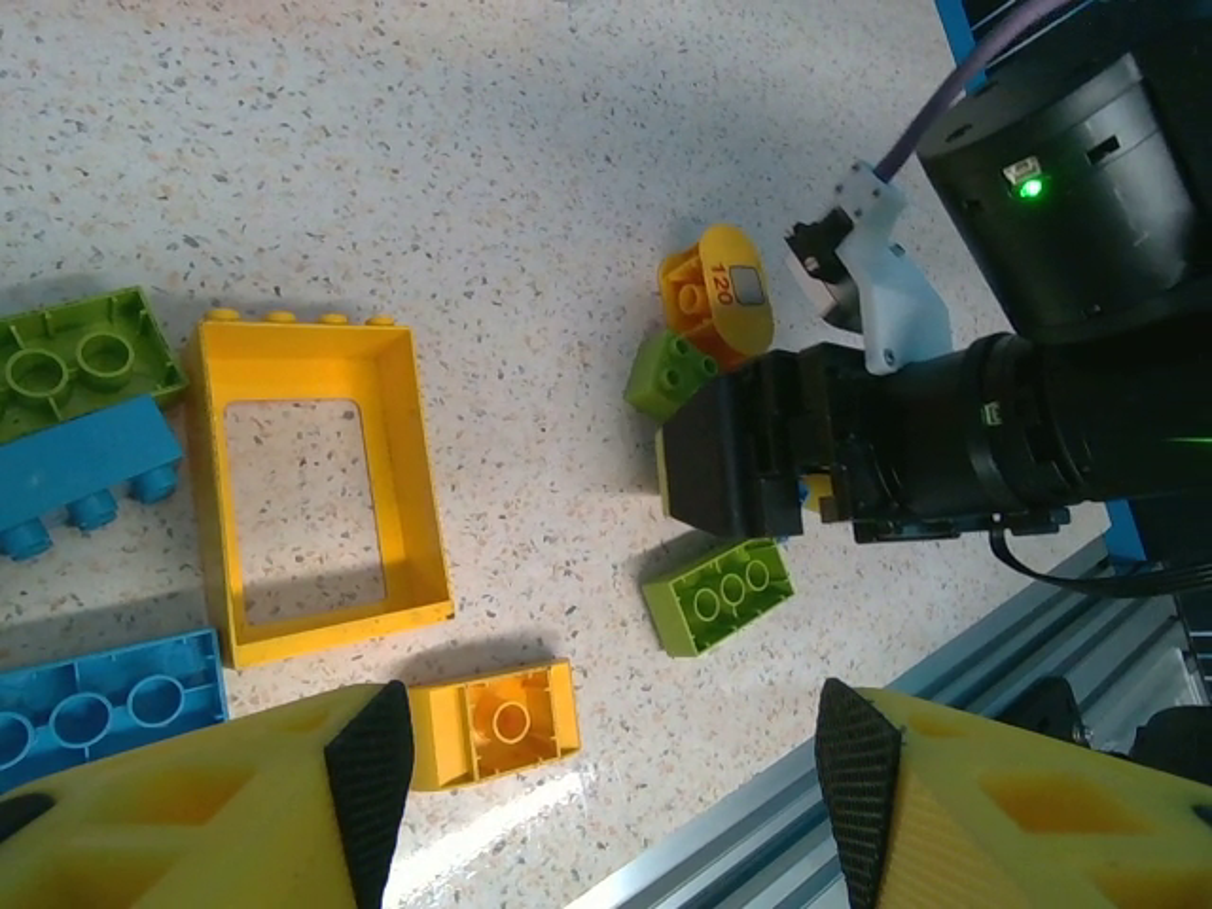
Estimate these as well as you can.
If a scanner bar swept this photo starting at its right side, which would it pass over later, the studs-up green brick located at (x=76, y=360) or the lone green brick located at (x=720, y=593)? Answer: the studs-up green brick
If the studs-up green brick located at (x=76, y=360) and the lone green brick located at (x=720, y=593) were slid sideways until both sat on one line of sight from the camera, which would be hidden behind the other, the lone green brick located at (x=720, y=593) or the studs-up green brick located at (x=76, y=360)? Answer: the lone green brick
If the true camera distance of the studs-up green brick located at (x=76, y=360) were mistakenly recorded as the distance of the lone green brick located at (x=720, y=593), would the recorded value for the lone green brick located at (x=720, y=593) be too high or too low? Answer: too low
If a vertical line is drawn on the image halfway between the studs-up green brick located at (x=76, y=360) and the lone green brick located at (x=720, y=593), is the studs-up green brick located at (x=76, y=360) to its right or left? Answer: left
